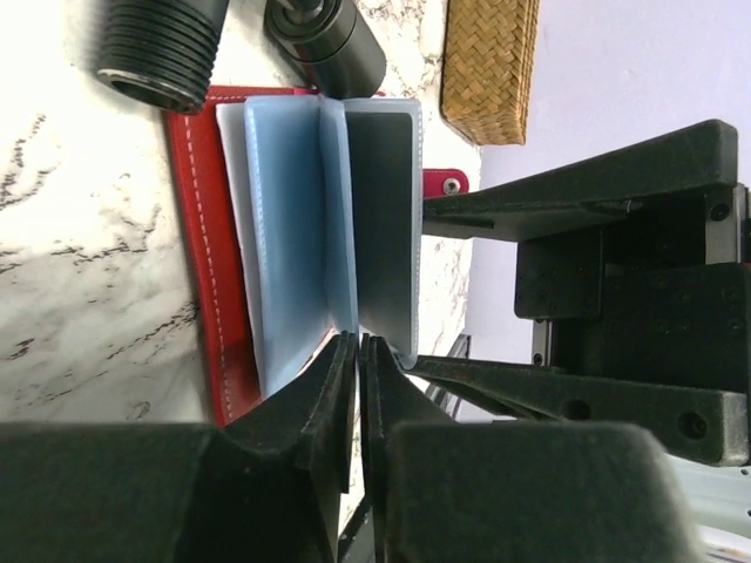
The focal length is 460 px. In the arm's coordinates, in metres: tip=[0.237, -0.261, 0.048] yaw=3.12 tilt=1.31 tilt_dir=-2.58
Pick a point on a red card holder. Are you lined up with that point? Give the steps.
Red card holder: pixel (202, 182)
Spot straight below the gripper: (293, 336)
Gap right in the picture ≈ -0.027 m
Gap up in the picture ≈ 0.053 m
Picture right, in the arm's axes = (cos(yaw), sin(yaw)) = (cos(3.12), sin(3.12)) = (-1.000, 0.022)
Picture up, in the arm's axes = (-sin(yaw), cos(yaw)) = (-0.022, -1.000)
Move = gap right * picture right + gap up * picture up = -0.027 * (-1.000, 0.022) + 0.053 * (-0.022, -1.000) = (0.026, -0.054) m
Goal = tip + move = (0.237, -0.261) + (0.026, -0.054) = (0.263, -0.315) m
Distance to move = sqrt(0.026^2 + (-0.054)^2) = 0.060 m
Lined up (within 0.02 m)? 0.060 >= 0.02, so no
